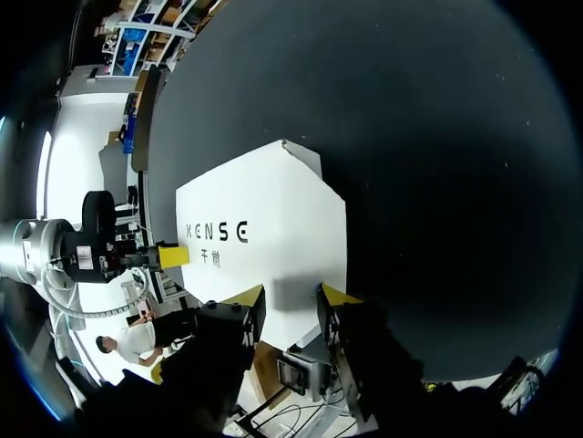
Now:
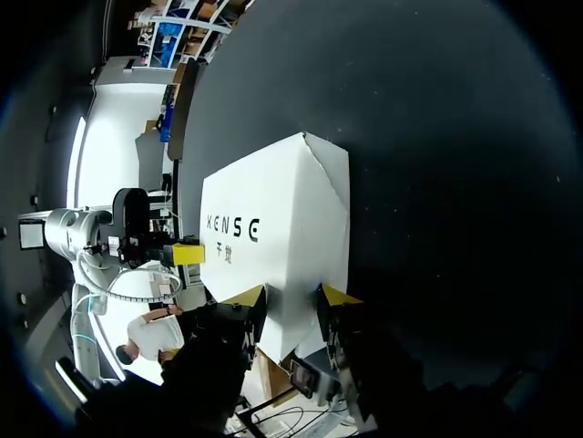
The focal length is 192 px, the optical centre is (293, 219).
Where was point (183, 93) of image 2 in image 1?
[145, 102]
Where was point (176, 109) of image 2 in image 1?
[138, 119]
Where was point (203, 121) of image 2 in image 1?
[169, 131]
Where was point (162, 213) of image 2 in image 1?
[130, 227]
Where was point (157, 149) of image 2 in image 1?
[120, 161]
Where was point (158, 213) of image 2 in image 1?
[125, 228]
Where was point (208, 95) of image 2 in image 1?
[172, 104]
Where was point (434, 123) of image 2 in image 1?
[386, 130]
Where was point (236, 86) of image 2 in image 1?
[202, 96]
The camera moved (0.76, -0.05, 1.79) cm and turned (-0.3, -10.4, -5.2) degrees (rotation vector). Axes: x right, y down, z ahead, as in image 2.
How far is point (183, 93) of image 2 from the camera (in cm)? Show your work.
Match in image 1: (145, 102)
Lens distortion: too large to triangulate
Depth: about 145.6 cm
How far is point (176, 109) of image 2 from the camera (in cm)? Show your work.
Match in image 1: (138, 119)
Lens distortion: too large to triangulate
Depth: about 140.9 cm
